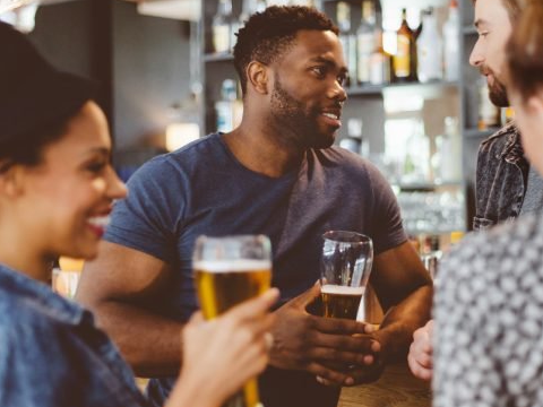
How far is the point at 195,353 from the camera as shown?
109 cm

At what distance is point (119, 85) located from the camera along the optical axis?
959 centimetres

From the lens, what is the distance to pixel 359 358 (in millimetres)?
1855

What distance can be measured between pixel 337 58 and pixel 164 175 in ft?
1.79

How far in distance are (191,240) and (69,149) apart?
0.93m

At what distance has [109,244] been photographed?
2.08 m

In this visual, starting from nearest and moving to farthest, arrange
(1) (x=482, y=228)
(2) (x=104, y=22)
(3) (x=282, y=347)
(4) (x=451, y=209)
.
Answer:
(3) (x=282, y=347) < (1) (x=482, y=228) < (4) (x=451, y=209) < (2) (x=104, y=22)

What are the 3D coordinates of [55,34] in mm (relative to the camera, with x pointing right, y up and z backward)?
(-2052, 1613, -9019)

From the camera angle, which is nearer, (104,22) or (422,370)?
(422,370)

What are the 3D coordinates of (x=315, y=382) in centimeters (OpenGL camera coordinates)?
(10, -39, -206)

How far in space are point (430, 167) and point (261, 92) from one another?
2423mm

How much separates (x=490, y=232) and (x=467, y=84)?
3273 mm

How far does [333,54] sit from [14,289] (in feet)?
4.40

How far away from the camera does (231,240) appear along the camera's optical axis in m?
1.13

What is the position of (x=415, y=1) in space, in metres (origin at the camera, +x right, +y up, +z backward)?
(0.70, 0.98, -4.51)

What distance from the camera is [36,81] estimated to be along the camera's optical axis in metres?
1.19

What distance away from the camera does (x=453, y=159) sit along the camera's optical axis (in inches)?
178

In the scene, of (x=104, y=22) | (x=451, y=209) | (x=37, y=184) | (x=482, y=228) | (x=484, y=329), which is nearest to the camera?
(x=484, y=329)

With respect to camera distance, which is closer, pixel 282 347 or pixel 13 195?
pixel 13 195

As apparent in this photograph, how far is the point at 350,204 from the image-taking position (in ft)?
7.43

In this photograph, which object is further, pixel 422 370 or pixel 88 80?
pixel 422 370

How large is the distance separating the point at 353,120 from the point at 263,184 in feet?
8.17

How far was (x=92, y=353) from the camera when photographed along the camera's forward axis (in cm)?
119
